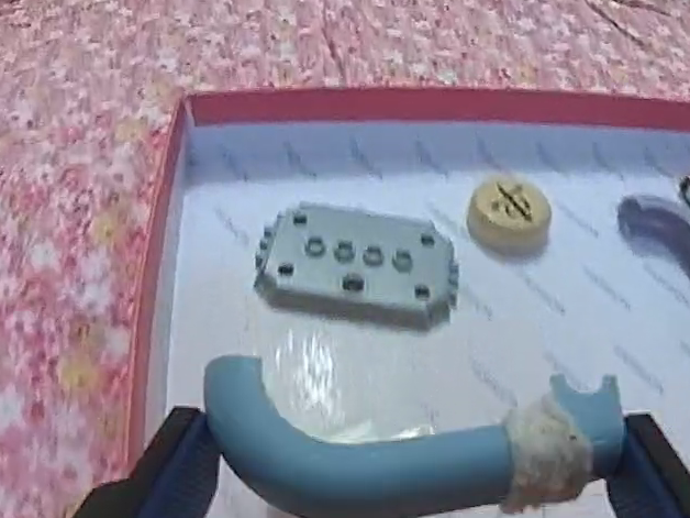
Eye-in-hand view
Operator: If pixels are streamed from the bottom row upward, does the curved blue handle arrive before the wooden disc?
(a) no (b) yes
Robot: (b) yes
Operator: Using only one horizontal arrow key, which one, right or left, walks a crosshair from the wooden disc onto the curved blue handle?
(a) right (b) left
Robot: (b) left
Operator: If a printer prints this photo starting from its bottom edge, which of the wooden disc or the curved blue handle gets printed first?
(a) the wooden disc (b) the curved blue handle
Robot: (b) the curved blue handle
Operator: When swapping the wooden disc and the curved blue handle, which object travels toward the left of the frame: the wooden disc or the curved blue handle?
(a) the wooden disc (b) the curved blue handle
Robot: (a) the wooden disc
